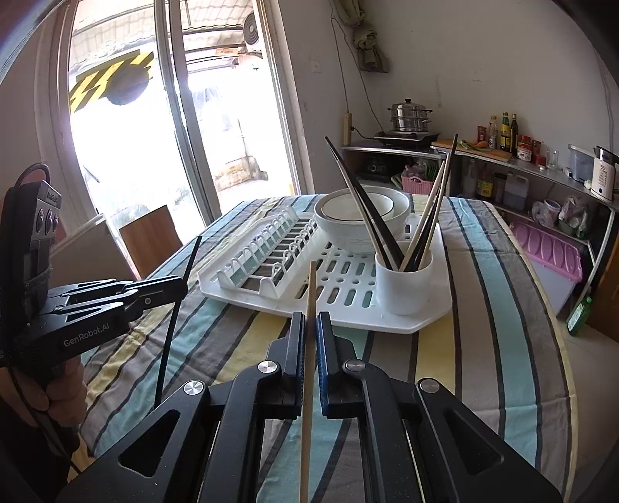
Point (422, 163) and point (291, 135): distance? Use inches. ~32.1 in
Estimate the true distance between point (212, 216) and point (293, 154). Use inches. ~25.1 in
If you measured straight from point (139, 417) to point (296, 339) with a ruler, what would you get? Use inches. ~10.6 in
Which is at less depth: point (139, 417) or point (291, 135)? point (139, 417)
which is nearer, point (422, 163) or point (296, 339) point (296, 339)
